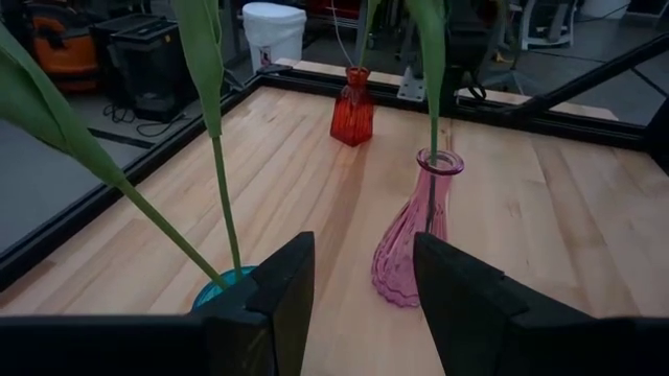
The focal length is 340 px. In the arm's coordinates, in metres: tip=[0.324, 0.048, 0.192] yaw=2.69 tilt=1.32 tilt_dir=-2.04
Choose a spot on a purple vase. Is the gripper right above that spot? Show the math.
Purple vase: pixel (393, 278)
Spot straight below the gripper: below the image
Error right in the image ≈ 0.055 m
Error up in the image ≈ 0.131 m
Image right, in the arm's axes = (cos(yaw), sin(yaw)) = (cos(2.69), sin(2.69)) = (-0.900, 0.436)
Image up, in the arm's axes = (-sin(yaw), cos(yaw)) = (-0.436, -0.900)
Move = error right × image right + error up × image up = 0.055 × (-0.900, 0.436) + 0.131 × (-0.436, -0.900) = (-0.107, -0.094) m
New position = tip + move = (0.324, 0.048) + (-0.107, -0.094) = (0.217, -0.046) m
Length of the move = √((-0.107)² + (-0.094)²) = 0.142 m
Lined up (within 0.02 m)? 0.142 ≥ 0.02, so no
